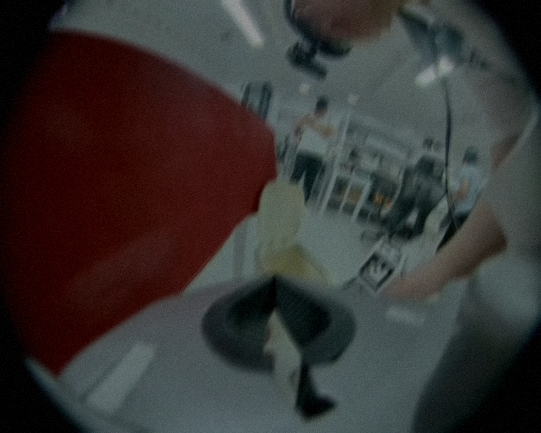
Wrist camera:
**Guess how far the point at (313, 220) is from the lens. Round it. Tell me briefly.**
Roughly 174 cm.

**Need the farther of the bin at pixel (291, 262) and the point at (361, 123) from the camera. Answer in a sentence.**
The point at (361, 123) is farther.

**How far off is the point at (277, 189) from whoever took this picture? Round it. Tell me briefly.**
38 cm or so.

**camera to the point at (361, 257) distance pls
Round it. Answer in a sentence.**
I'd say 113 cm.

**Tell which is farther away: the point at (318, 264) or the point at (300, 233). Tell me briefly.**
The point at (300, 233), I'd say.

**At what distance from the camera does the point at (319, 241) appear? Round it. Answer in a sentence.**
I'd estimate 128 cm.

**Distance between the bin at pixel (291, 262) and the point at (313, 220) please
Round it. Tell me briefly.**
roughly 134 cm

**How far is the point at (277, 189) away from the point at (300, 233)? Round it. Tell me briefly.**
About 22 cm.

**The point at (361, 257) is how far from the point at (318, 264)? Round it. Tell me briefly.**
approx 108 cm

